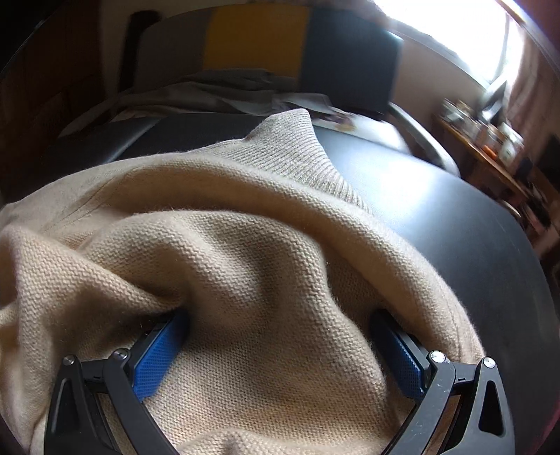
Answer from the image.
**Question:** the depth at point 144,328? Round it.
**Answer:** about 0.08 meters

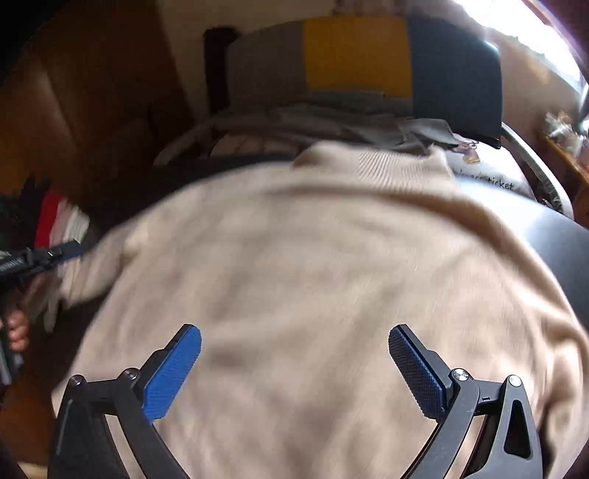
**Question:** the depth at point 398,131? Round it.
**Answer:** about 0.51 meters

